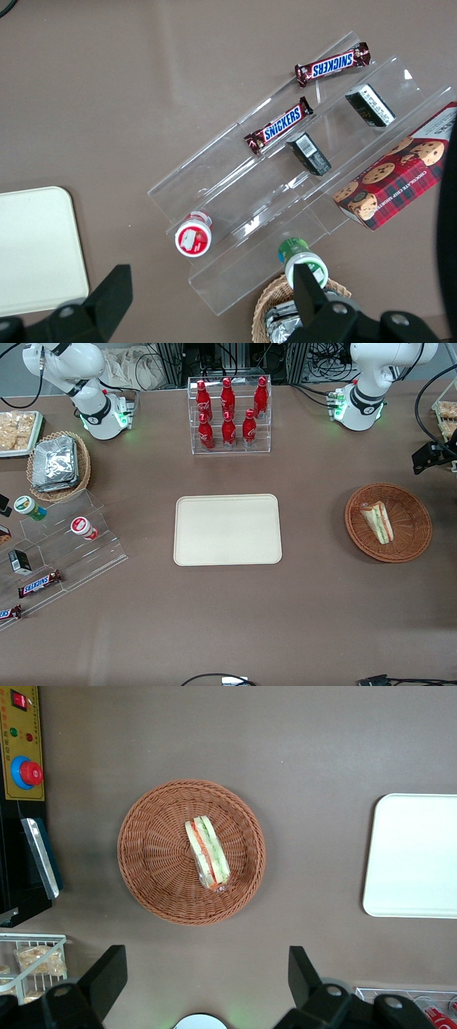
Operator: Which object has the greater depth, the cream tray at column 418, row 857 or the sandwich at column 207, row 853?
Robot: cream tray
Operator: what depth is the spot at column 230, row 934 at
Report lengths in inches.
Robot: 25.1
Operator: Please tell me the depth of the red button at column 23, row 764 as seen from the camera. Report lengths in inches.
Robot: 19.3
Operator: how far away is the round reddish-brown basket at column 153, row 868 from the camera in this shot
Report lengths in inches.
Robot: 23.5
